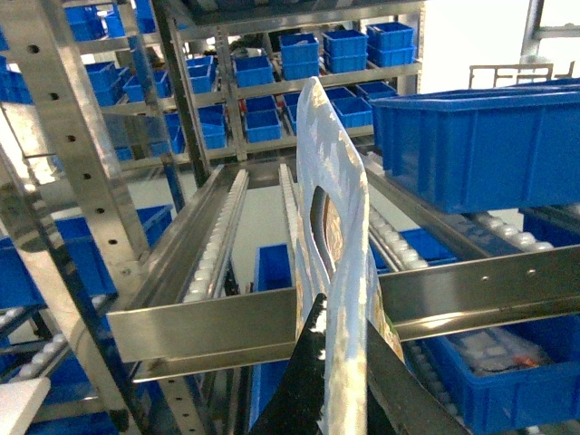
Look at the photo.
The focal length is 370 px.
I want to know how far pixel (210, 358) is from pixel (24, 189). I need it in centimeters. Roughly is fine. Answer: 32 cm
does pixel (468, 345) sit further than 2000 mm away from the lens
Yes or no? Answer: no
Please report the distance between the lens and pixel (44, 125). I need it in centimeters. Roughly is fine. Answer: 44 cm
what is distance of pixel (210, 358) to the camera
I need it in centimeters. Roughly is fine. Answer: 46 cm
